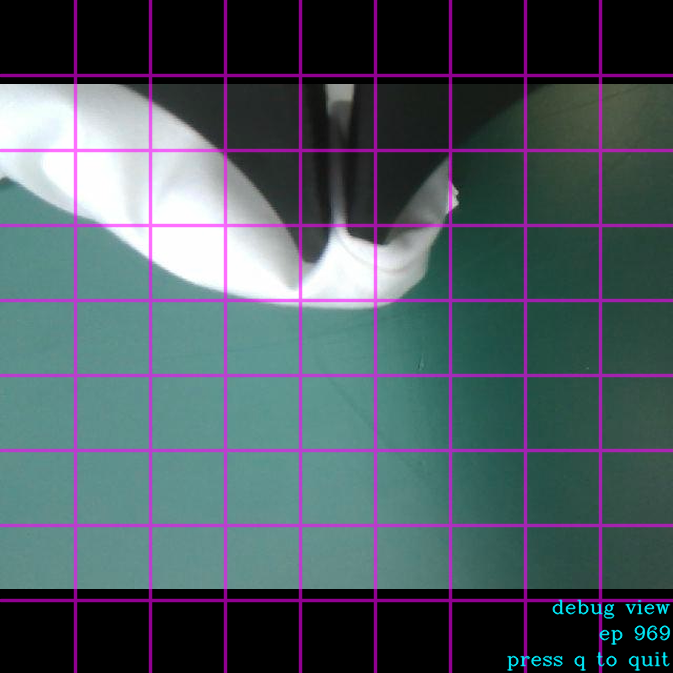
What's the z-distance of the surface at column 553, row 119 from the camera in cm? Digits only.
21.0
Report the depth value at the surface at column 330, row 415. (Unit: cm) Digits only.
23.7
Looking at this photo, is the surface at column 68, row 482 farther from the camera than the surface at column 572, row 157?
Yep
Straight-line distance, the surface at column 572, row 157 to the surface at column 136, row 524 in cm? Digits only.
25.3
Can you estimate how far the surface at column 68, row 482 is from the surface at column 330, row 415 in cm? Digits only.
12.9
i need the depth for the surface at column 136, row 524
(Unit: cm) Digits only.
25.2
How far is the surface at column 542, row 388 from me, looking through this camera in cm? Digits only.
23.0
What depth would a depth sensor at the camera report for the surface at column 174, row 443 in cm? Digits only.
24.3
